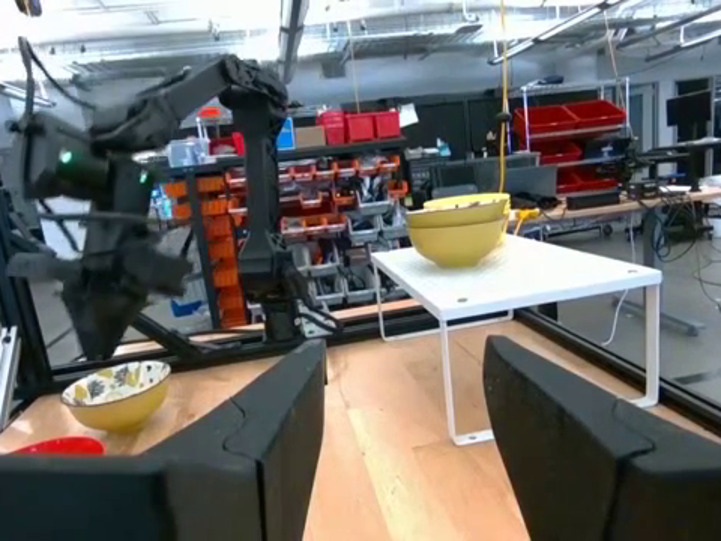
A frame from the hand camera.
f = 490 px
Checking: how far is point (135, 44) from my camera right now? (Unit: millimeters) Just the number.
4806
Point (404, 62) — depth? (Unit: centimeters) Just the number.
509.0
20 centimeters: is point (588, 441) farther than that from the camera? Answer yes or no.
No.
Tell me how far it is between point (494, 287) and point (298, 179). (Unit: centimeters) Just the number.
215.8
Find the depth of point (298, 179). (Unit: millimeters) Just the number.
2525
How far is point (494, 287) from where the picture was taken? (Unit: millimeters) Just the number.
474
